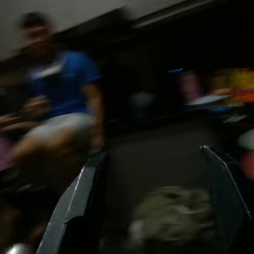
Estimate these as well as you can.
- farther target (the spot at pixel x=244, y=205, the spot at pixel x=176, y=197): The spot at pixel x=176, y=197.
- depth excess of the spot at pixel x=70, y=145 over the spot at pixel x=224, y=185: 0.877 m.
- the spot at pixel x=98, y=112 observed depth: 1.143 m.
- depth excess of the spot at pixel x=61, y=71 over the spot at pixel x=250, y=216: 1.143 m.
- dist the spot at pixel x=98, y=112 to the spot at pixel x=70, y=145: 0.262 m.
